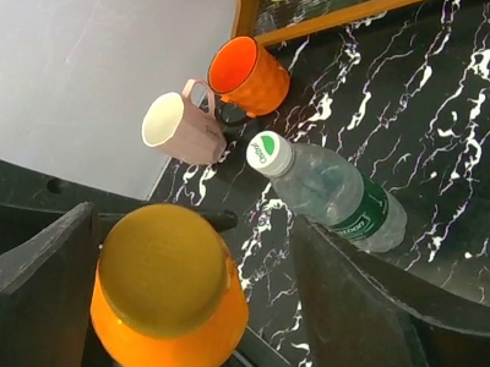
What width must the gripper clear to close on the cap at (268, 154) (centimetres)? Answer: Around 3.5 centimetres
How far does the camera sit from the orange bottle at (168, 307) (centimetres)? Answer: Around 14.0 centimetres
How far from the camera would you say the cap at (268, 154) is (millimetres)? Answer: Around 363 millimetres
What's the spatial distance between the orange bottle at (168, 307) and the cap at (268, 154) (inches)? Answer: Around 9.3 inches
